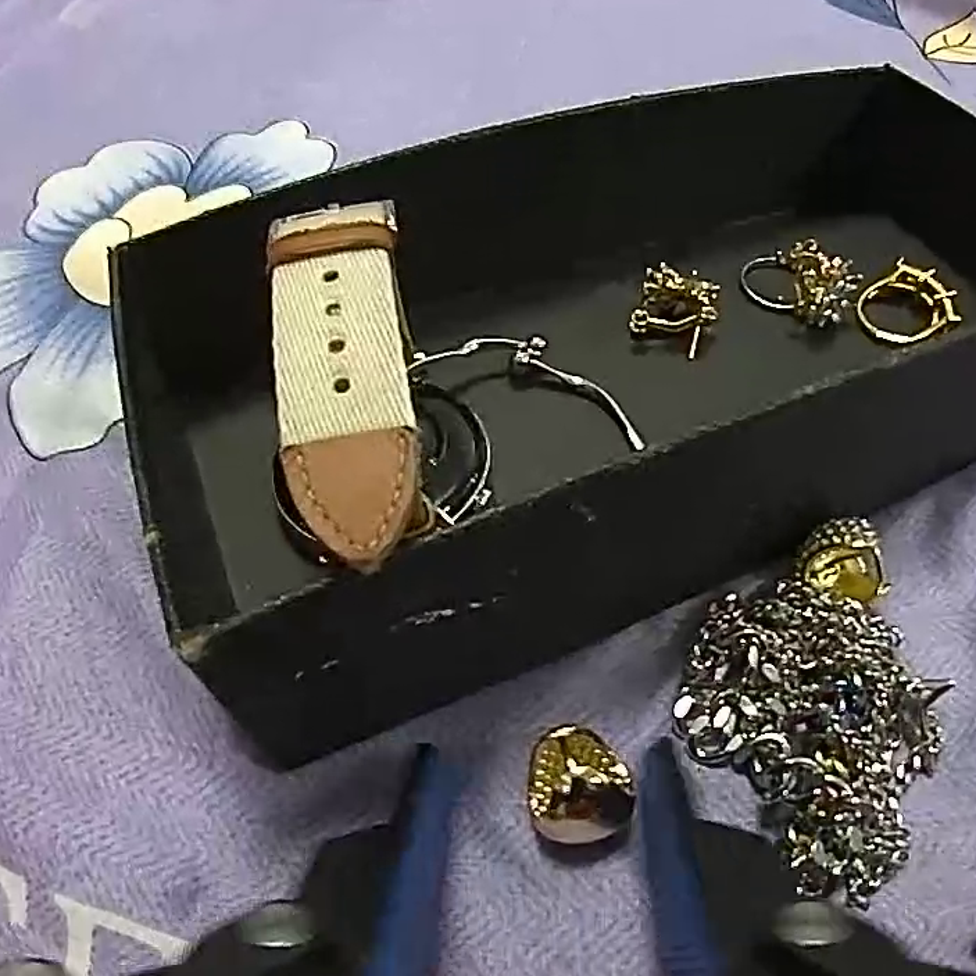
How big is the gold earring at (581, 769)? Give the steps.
True size: about 1.8 cm
Endpoints: (581, 726), (581, 847)
Size in pixels = 847 - 726 = 121 px
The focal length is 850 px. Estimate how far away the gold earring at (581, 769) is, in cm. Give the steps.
Depth = focal length * true size / size in pixels = 850 * 1.8 / 121 = 12.6 cm
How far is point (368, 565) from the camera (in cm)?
9.3
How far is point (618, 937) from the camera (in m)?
0.113
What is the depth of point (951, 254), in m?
0.197
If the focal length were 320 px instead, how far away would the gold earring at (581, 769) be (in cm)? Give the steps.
Depth = focal length * true size / size in pixels = 320 * 1.8 / 121 = 4.8 cm
